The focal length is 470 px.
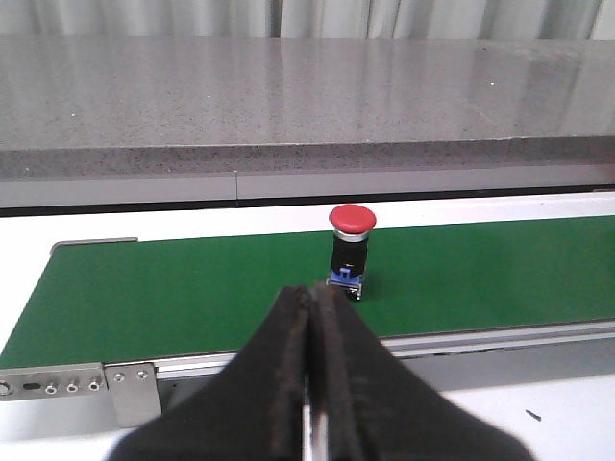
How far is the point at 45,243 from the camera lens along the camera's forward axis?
56.5 cm

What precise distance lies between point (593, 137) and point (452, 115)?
0.194 meters

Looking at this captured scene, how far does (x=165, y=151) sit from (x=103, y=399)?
306 mm

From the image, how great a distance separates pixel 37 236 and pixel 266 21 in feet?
2.440

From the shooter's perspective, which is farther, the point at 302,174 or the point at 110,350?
the point at 302,174

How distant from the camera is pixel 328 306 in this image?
0.339ft

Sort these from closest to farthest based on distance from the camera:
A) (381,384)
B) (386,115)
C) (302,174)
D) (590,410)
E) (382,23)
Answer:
(381,384) < (590,410) < (302,174) < (386,115) < (382,23)

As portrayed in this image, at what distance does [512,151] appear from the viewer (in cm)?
66.4

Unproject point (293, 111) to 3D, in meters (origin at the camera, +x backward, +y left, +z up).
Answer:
(-0.711, 0.022, 0.147)

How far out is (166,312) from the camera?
15.01 inches

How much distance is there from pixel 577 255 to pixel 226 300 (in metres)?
0.339

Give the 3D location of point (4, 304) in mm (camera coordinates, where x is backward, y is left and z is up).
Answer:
(-478, 306, -97)

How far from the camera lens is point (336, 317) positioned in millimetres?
98

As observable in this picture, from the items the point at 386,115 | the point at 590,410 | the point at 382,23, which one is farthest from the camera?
the point at 382,23

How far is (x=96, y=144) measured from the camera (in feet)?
1.908

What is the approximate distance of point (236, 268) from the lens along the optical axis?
1.420ft

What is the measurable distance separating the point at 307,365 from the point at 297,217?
0.536 metres

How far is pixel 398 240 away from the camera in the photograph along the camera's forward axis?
1.574 feet

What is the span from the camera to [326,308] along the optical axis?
0.102m

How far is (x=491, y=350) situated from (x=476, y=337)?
0.086ft

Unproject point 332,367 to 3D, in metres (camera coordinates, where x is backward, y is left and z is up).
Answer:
(-0.081, -0.004, -0.027)

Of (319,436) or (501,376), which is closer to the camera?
(319,436)
